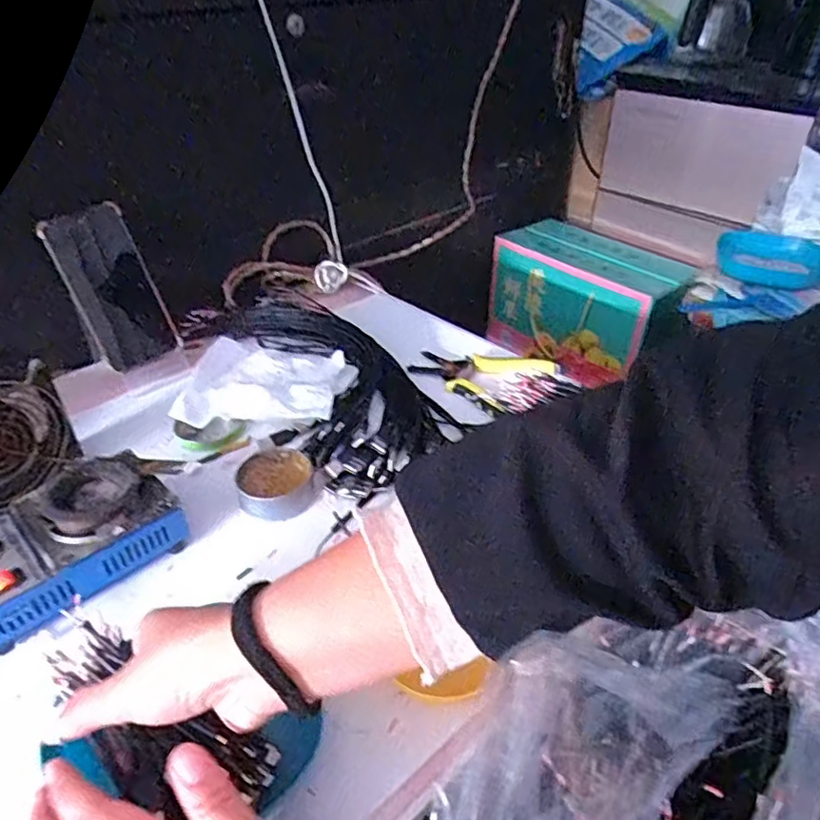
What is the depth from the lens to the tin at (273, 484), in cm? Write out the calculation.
Edge pixels: (235, 484), (322, 485)
Physical size across the line of sight ≈ 7.5 cm
Size in pixels = √((322 − 235)² + (485 − 484)²) = 87 px
Focal length ≈ 610 px
Depth = focal length × physical size / size in pixels = 610 × 7.5 / 87 = 52.6 cm
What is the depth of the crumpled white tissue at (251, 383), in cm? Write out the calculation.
Edge pixels: (193, 369), (348, 386)
Physical size across the line of sight ≈ 16.5 cm
Size in pixels = √((348 − 193)² + (386 − 369)²) = 156 px
Depth = focal length × physical size / size in pixels = 610 × 16.5 / 156 = 64.5 cm
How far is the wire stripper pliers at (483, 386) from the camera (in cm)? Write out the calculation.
Edge pixels: (410, 373), (577, 382)
Physical size across the line of sight ≈ 18.5 cm
Size in pixels = √((577 − 410)² + (382 − 373)²) = 167 px
Depth = focal length × physical size / size in pixels = 610 × 18.5 / 167 = 67.6 cm
